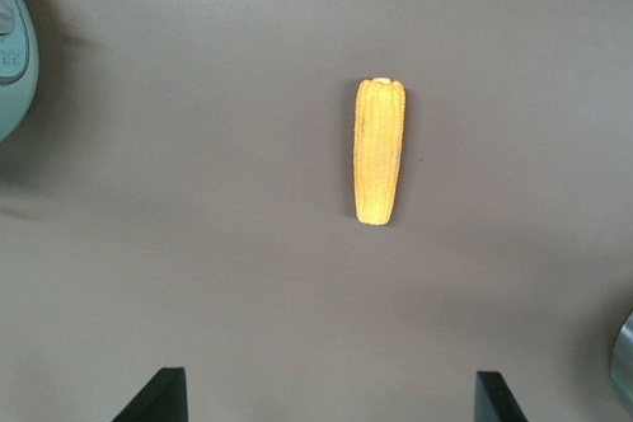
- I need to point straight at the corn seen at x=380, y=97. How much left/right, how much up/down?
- right: 0.027 meters; up: 0.128 meters
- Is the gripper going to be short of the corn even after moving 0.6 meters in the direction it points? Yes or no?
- no
